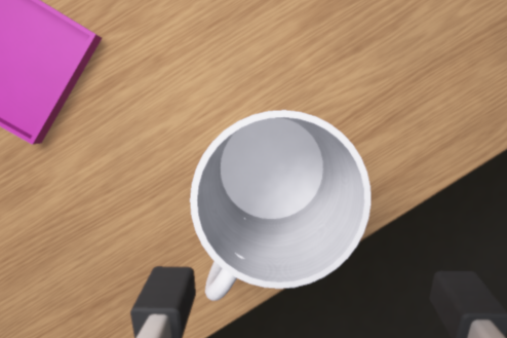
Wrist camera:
Prompt: So is the surface at (30, 282) left of the fingers, or right of them?
Response: left

Prompt: For this image, determine the depth of the surface at (229, 124).
Response: about 26.7 centimetres

Prompt: how far from the mug seen at (278, 201) are the gripper tips right now
Response: about 18.5 centimetres

Prompt: How much lateral travel brings the tool tip in line with the surface at (229, 124)?
Response: left by 4.8 centimetres

Prompt: How much farther forward along the gripper's pointing direction is the surface at (30, 282) than the fingertips?
Response: about 14.6 centimetres

